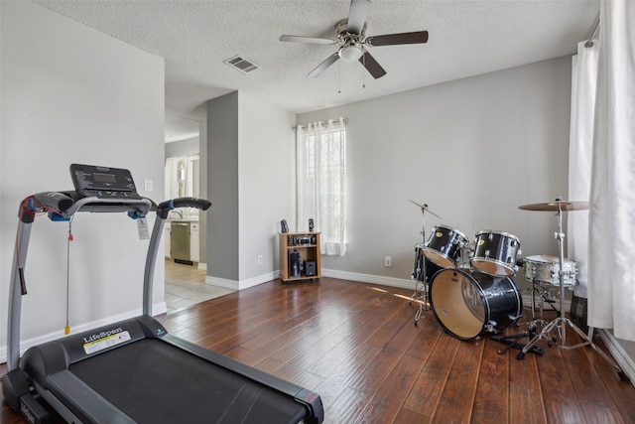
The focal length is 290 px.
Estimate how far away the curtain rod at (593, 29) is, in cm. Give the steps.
Edge pixels: (598, 12), (586, 47)
Physical span ≈ 32.6 cm
Span in the image = √((598 − 586)² + (47 − 12)²) = 37 px
Distance from the camera = focal length × physical span / span in the image = 290 × 32.6 / 37 = 255.5 cm
